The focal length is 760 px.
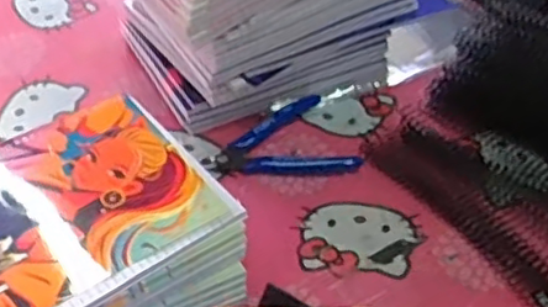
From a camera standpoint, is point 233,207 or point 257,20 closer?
point 233,207

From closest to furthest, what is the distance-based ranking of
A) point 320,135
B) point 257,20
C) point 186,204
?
point 186,204, point 257,20, point 320,135

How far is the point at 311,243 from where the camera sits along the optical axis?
56.7cm

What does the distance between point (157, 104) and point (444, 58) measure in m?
0.25

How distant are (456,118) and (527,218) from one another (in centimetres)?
11.1

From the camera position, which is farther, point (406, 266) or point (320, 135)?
point (320, 135)

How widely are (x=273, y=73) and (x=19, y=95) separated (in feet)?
0.75

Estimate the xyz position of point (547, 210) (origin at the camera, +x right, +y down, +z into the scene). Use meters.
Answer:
(0.207, 0.044, 0.598)

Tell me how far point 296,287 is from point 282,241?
4.2cm

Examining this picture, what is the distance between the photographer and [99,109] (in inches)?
22.86

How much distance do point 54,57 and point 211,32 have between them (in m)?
0.21

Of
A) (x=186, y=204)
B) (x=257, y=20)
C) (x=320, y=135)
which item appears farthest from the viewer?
(x=320, y=135)

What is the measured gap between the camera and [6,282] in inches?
18.38

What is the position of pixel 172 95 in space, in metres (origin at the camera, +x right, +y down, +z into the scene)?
(-0.086, -0.048, 0.640)

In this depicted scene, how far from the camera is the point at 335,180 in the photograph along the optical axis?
0.61 meters

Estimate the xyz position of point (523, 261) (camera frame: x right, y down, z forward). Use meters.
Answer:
(0.177, 0.078, 0.555)

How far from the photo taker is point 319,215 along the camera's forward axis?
0.59 metres

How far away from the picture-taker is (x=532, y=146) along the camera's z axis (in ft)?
2.08

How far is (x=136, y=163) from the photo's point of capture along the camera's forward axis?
543mm

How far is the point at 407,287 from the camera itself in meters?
0.54

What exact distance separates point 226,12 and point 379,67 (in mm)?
194

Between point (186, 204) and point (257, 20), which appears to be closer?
point (186, 204)

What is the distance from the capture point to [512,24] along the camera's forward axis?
2.195 feet
